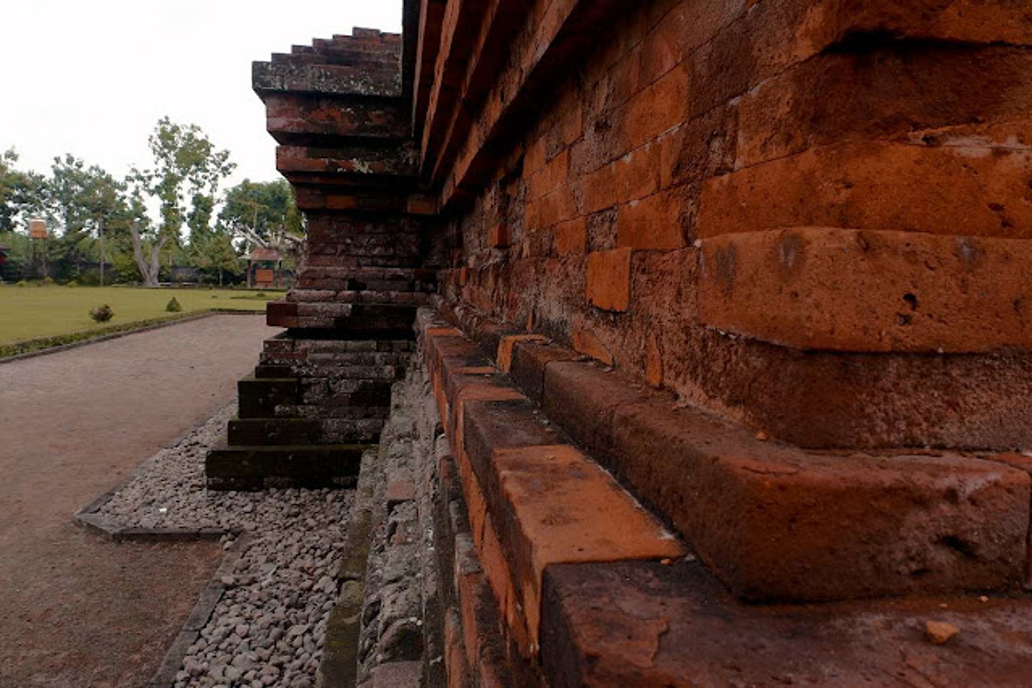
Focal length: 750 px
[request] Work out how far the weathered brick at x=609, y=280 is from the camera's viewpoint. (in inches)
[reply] 54 inches.
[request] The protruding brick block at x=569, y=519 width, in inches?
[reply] 9 inches.
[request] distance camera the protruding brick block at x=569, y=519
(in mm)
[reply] 915 millimeters.
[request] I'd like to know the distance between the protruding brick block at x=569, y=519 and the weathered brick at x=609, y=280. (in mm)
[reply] 580 millimeters.
